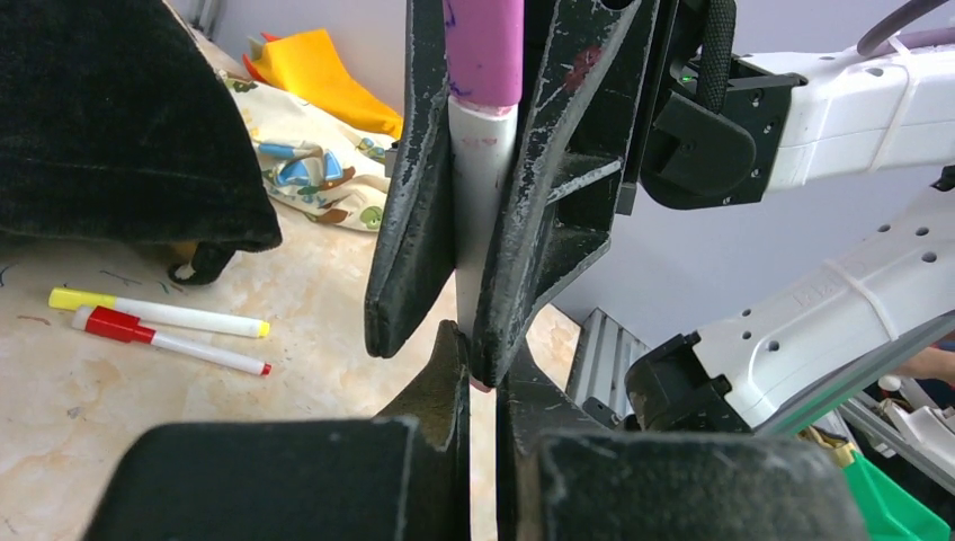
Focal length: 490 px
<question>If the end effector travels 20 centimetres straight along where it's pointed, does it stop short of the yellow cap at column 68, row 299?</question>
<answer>no</answer>
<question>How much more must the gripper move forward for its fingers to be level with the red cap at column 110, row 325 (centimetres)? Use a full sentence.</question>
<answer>Moving straight along its axis, the tool tip reaches the level of the red cap at column 110, row 325 after 7.5 centimetres.</answer>
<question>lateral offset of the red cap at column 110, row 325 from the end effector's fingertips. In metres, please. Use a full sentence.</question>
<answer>Seen from the wrist camera, the red cap at column 110, row 325 is offset from the fingertips by 0.219 metres to the left.</answer>
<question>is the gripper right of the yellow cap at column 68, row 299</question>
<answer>yes</answer>
